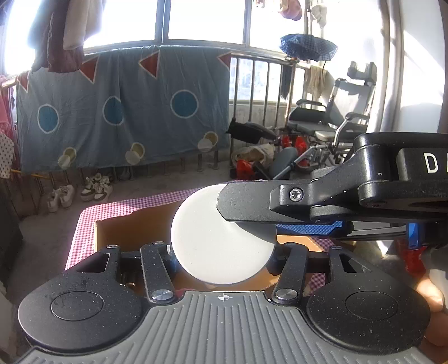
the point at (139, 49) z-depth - 1089 mm
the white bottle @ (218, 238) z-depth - 97 mm
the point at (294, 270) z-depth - 75 mm
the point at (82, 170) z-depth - 1308 mm
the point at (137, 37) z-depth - 1211 mm
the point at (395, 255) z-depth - 859 mm
